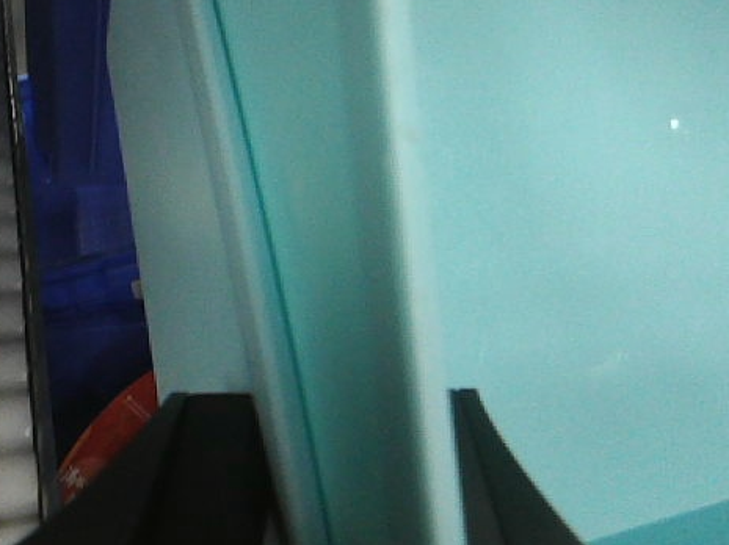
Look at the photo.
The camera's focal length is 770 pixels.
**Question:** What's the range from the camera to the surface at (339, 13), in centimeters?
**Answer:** approximately 7.7cm

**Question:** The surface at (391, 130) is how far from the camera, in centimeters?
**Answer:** approximately 7.1cm

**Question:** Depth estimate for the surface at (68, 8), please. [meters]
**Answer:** approximately 0.444m

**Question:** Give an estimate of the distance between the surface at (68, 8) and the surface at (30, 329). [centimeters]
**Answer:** approximately 19.2cm

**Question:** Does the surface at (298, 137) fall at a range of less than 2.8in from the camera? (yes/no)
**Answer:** no

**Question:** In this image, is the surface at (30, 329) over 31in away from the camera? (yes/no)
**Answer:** no

